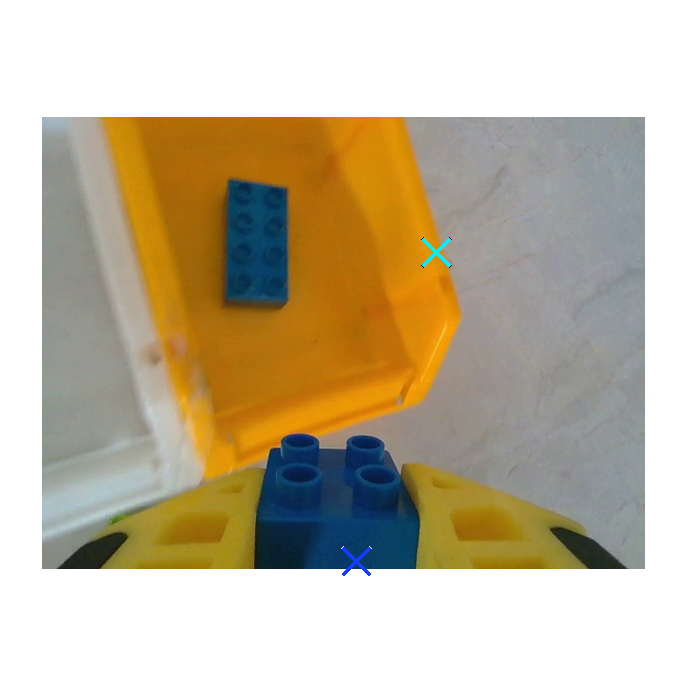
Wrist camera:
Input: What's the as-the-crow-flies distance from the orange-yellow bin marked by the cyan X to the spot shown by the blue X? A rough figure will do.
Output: Best guess: 13 cm.
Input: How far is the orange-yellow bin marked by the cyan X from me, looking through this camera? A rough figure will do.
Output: 17 cm.
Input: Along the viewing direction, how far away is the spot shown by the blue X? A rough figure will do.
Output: Its depth is about 7 cm.
